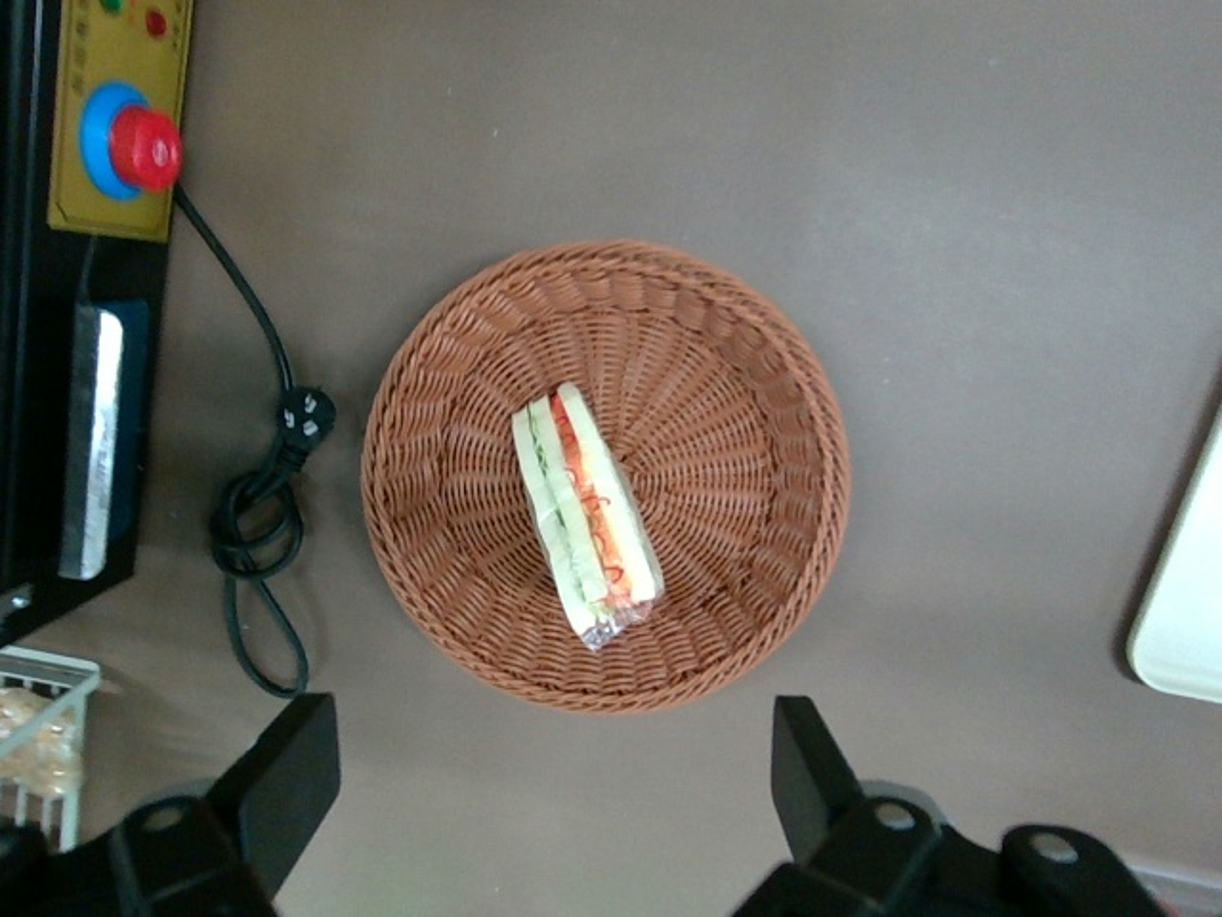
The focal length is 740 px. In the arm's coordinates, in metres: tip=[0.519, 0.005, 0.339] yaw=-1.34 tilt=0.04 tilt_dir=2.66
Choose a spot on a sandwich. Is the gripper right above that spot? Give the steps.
Sandwich: pixel (581, 514)
Where the gripper would land: (603, 471)
Error right in the image: about -0.012 m
Error up in the image: about -0.022 m
Image right, in the arm's axes = (cos(yaw), sin(yaw)) = (cos(-1.34), sin(-1.34)) = (0.229, -0.973)
Image up, in the arm's axes = (-sin(yaw), cos(yaw)) = (0.973, 0.229)
Move = error right * image right + error up * image up = -0.012 * (0.229, -0.973) + (-0.022) * (0.973, 0.229) = (-0.024, 0.007) m
Goal = tip + move = (0.519, 0.005) + (-0.024, 0.007) = (0.495, 0.012) m
Distance to move = sqrt((-0.024)^2 + 0.007^2) = 0.025 m
Lined up (within 0.02 m)? 0.025 >= 0.02, so no
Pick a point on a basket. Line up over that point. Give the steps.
Basket: pixel (745, 381)
Where the gripper would land: (603, 471)
Error right in the image: about 0.089 m
Error up in the image: about 0.045 m
Image right, in the arm's axes = (cos(yaw), sin(yaw)) = (cos(-1.34), sin(-1.34)) = (0.229, -0.973)
Image up, in the arm's axes = (-sin(yaw), cos(yaw)) = (0.973, 0.229)
Move = error right * image right + error up * image up = 0.089 * (0.229, -0.973) + 0.045 * (0.973, 0.229) = (0.064, -0.076) m
Goal = tip + move = (0.519, 0.005) + (0.064, -0.076) = (0.583, -0.071) m
Distance to move = sqrt(0.064^2 + (-0.076)^2) = 0.099 m
Lined up already (within 0.02 m)? 0.099 >= 0.02, so no
